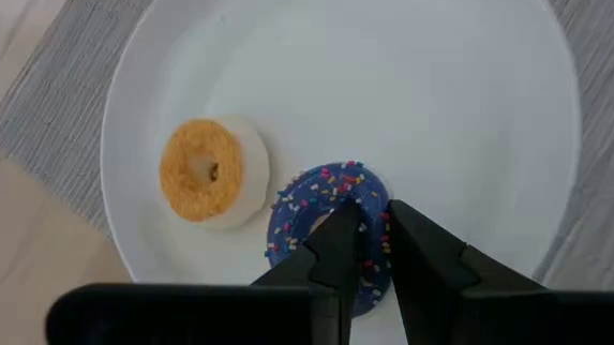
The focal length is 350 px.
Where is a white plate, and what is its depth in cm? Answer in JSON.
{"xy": [433, 78], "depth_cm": 14.0}
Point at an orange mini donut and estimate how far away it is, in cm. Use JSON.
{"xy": [203, 169], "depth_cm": 14.0}
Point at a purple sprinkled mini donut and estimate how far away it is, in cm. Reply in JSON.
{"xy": [305, 200], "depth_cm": 10.2}
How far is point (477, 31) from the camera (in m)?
0.133
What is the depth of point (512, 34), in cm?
12.5
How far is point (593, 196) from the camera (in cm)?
12.5
